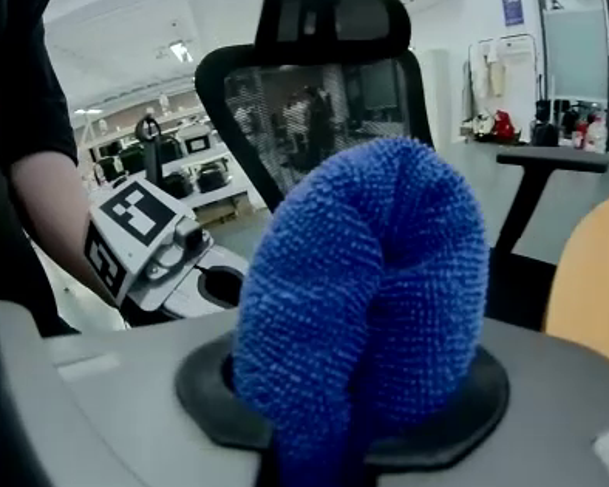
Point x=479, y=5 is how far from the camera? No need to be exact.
153 cm
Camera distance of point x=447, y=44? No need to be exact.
237 cm
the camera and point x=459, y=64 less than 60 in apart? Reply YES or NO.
NO
